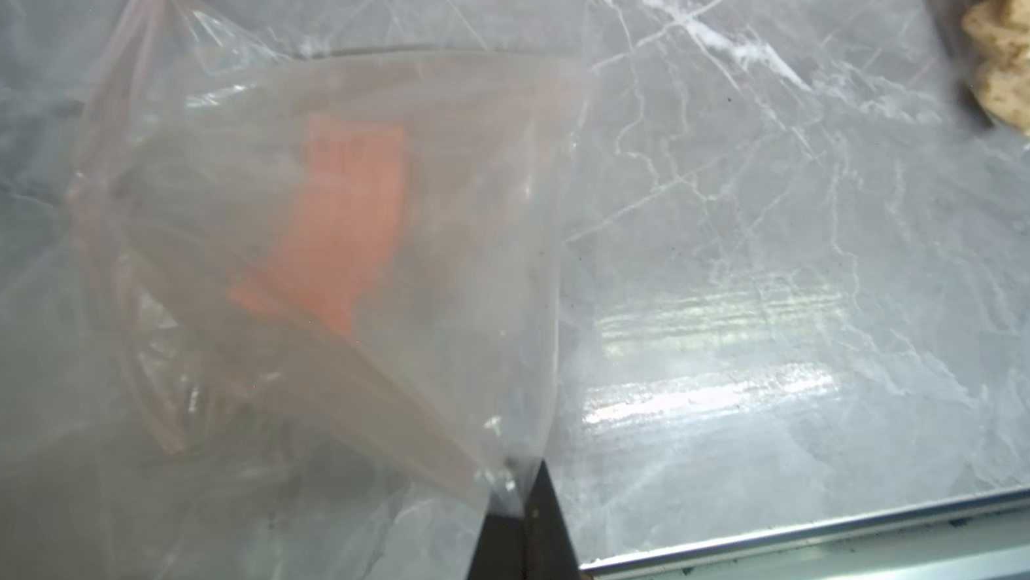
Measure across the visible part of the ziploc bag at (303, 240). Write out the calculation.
Real span ≈ 16.6 cm
Opposite edges: (68, 199), (556, 286)
Span in pixels = √((556 − 68)² + (286 − 199)²) = 496 px
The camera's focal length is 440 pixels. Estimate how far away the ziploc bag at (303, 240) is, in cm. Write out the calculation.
Depth = focal length × real span ÷ span in pixels = 440 × 16.6 ÷ 496 = 14.7 cm
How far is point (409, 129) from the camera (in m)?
0.151
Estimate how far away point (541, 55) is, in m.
0.154
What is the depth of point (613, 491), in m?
0.151
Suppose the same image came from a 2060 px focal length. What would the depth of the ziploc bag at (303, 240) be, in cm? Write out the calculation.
Depth = focal length × real span ÷ span in pixels = 2060 × 16.6 ÷ 496 = 68.9 cm
